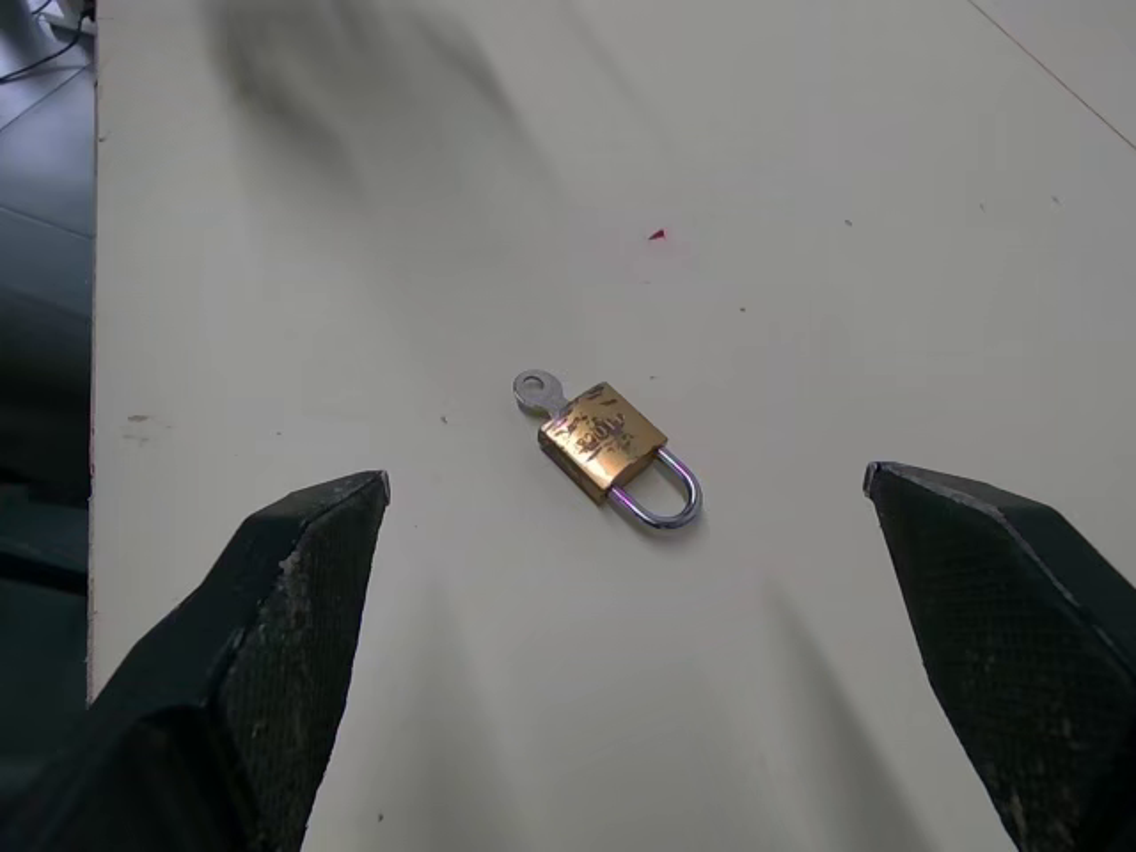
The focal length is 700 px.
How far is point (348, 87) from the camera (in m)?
0.239
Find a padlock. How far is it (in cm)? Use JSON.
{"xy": [604, 437], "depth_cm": 17.4}
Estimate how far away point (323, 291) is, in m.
0.193
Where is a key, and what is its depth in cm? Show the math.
Position in the image: (535, 389)
Opposite edges: (518, 404), (559, 383)
Apparent size = √((559 − 518)² + (404 − 383)²) = 46 px
True size ≈ 1.2 cm
Distance from the camera = focal length × true size ÷ apparent size = 700 × 1.2 ÷ 46 = 18.3 cm
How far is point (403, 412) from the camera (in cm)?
17.7
